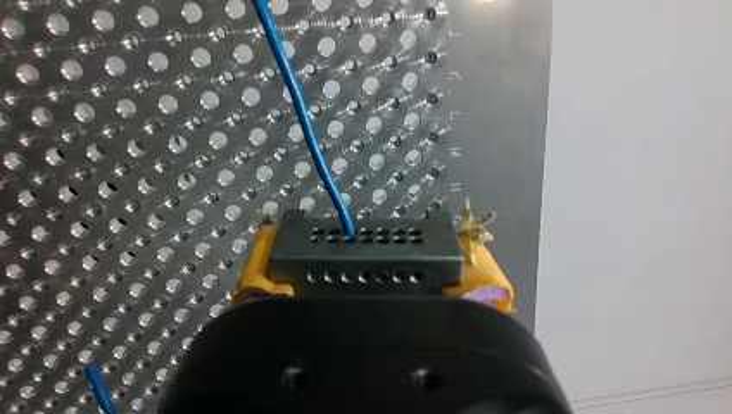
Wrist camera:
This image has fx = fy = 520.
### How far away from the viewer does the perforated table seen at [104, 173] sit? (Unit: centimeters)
It's roughly 29.3 centimeters from the lens.

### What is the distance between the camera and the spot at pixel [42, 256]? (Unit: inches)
Roughly 12.1 inches.

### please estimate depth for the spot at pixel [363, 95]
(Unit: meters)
Maybe 0.290 meters.

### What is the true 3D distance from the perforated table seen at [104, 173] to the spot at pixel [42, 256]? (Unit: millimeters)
About 67 millimeters.

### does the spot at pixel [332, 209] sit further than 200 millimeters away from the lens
yes

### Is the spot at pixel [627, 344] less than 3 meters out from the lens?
yes

